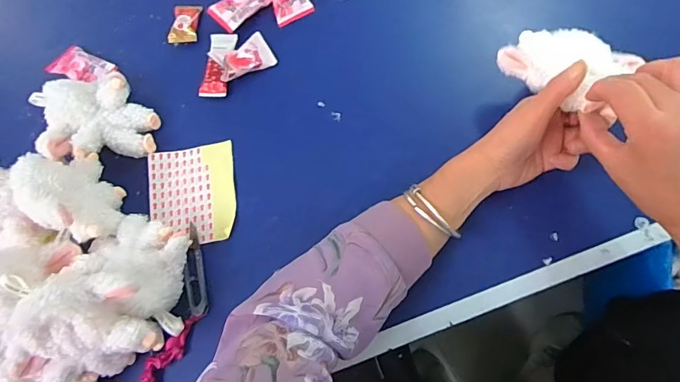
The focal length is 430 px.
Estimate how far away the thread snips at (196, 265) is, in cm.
46.5
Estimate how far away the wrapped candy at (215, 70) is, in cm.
55.2
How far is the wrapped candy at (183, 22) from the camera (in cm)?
58.0
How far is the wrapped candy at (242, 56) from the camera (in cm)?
54.3
